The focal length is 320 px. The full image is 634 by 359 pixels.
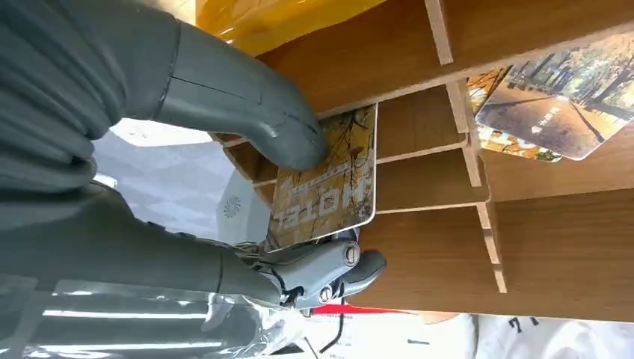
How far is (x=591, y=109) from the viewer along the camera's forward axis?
130mm

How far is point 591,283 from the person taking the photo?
0.147 m

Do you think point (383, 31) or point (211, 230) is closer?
point (383, 31)

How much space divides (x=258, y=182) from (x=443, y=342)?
2.245 ft

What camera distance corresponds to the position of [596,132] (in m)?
0.135

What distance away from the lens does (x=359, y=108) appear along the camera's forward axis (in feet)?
0.383

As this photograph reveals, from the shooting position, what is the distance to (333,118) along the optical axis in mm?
126

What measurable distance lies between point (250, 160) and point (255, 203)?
3.600ft

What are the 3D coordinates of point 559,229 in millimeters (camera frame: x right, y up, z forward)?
(122, -24, 162)

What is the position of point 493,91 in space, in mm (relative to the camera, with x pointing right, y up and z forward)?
(76, 39, 138)

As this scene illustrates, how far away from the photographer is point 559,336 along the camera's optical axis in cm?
61.3

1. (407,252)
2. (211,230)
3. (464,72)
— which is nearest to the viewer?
(464,72)

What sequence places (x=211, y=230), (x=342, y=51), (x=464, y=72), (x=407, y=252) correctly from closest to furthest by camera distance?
(x=464, y=72), (x=342, y=51), (x=407, y=252), (x=211, y=230)

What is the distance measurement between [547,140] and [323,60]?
0.107 m

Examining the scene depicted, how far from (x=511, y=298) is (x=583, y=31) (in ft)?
0.430

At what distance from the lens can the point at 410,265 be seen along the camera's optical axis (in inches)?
7.86

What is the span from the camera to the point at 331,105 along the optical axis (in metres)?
0.121

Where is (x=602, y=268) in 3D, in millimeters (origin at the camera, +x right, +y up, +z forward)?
(131, -40, 147)

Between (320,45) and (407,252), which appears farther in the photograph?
(407,252)

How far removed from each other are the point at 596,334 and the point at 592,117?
693 millimetres

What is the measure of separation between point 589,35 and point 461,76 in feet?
0.097

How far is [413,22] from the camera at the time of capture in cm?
11.2

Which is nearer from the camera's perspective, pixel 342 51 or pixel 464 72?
pixel 464 72
